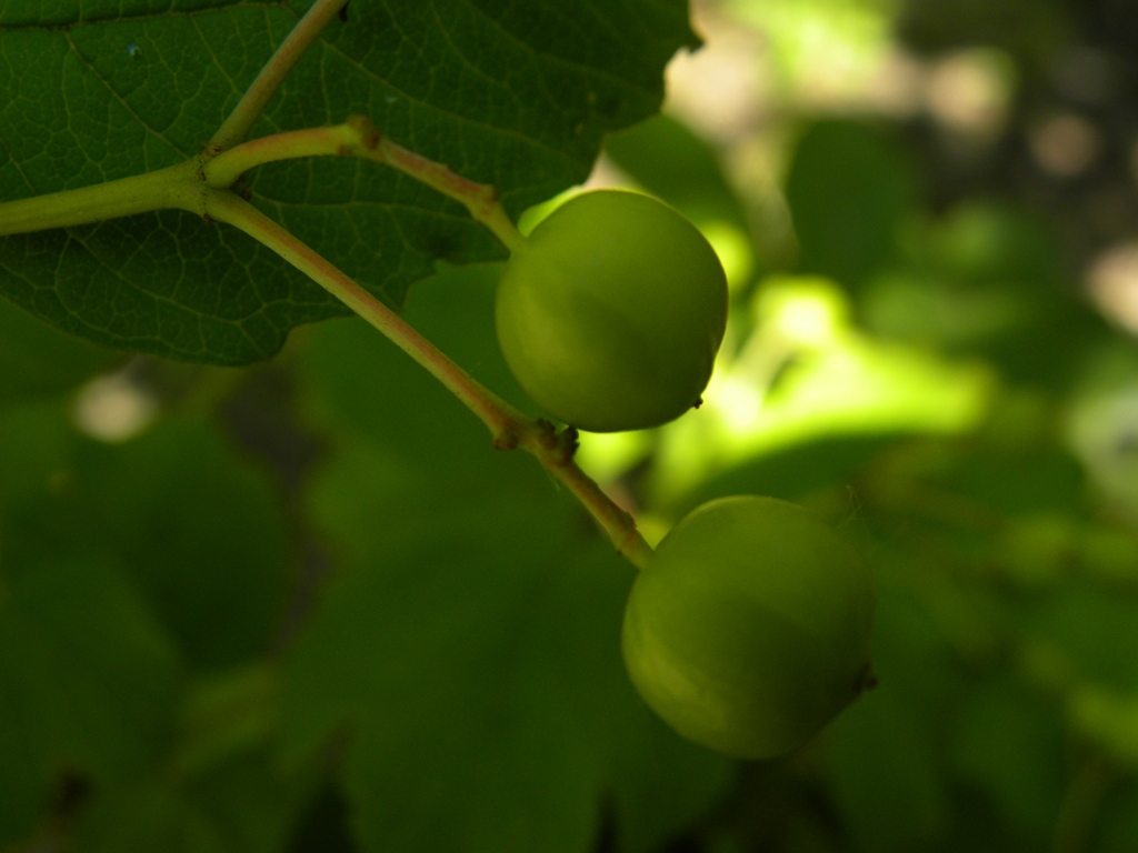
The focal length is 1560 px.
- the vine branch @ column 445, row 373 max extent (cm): 2.0
